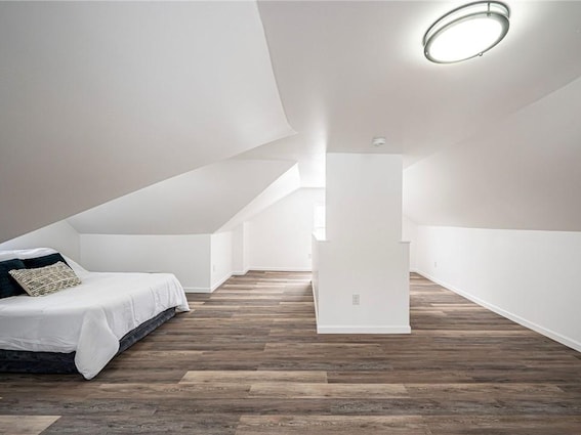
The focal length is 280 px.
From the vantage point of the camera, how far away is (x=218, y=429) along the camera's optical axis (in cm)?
181

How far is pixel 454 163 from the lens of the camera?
10.5 feet

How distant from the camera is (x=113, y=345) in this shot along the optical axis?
2542mm

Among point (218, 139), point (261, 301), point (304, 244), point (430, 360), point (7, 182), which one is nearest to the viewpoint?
point (7, 182)

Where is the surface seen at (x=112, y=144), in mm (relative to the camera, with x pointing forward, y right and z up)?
(1638, -1005, 412)

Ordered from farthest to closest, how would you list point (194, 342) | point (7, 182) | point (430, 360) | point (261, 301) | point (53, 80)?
1. point (261, 301)
2. point (194, 342)
3. point (430, 360)
4. point (7, 182)
5. point (53, 80)

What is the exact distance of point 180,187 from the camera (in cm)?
390

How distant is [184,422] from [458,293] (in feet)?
15.3

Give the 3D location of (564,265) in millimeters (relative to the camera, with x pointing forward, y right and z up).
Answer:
(2836, 2900, -509)

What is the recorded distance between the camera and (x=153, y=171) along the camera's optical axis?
7.14ft

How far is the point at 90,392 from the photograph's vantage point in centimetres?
223

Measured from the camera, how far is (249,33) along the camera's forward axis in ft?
3.99

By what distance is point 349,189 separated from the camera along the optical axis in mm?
3337

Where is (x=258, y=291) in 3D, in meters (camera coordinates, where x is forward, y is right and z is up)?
(5.23, -0.58, -1.37)

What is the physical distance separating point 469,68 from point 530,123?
1.05 m

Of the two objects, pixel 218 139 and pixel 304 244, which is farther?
pixel 304 244

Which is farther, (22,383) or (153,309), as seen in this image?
(153,309)

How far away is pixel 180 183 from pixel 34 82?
9.30 feet

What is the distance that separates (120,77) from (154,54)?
0.18 meters

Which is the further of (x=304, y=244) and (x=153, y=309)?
(x=304, y=244)

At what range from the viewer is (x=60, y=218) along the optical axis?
6.74 ft

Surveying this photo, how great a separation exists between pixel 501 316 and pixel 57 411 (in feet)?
15.6

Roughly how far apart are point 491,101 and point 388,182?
5.11ft
